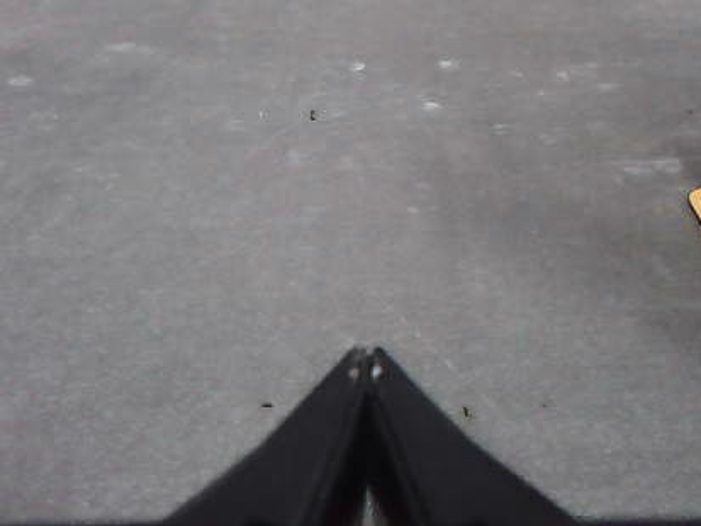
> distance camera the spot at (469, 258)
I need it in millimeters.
356mm
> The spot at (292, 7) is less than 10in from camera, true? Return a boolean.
false
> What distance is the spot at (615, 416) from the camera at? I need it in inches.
10.9in
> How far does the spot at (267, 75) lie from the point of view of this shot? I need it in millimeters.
537mm
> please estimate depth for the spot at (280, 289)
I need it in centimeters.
34.3cm
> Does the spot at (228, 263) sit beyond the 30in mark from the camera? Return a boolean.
false
